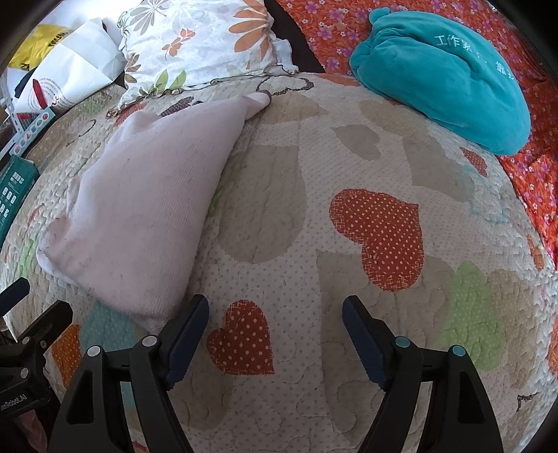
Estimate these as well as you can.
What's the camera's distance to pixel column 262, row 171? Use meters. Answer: 0.18 meters
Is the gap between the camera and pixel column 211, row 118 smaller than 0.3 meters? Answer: yes
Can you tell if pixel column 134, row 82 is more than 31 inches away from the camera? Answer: no
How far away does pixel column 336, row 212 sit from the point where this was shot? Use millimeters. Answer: 161 millimeters
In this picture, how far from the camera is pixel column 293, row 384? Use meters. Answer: 0.10 meters
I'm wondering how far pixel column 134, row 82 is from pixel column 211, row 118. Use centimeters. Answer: 44 centimeters
